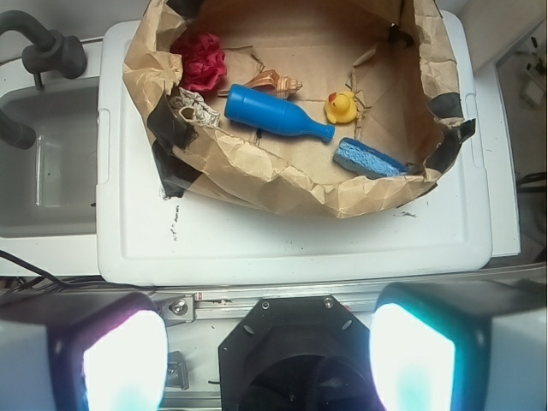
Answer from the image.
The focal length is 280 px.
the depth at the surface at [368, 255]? 29.2 centimetres.
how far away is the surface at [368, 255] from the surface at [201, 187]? 18.3 centimetres.
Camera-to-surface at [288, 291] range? 29.4 centimetres.
